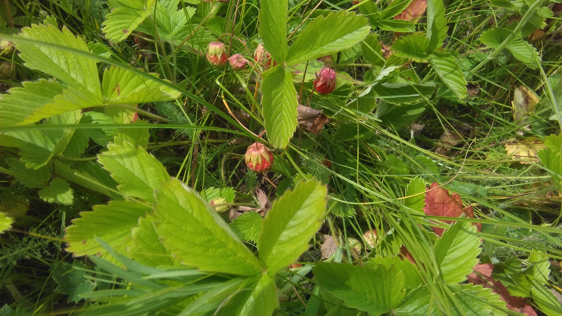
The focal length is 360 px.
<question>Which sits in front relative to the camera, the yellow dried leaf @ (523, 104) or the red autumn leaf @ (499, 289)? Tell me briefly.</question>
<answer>Pretty sure it's the red autumn leaf.</answer>
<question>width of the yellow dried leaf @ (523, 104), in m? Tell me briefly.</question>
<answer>I'd say 0.017 metres.</answer>
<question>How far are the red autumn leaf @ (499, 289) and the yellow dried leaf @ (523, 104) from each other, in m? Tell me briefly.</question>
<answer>It's about 0.136 metres.</answer>
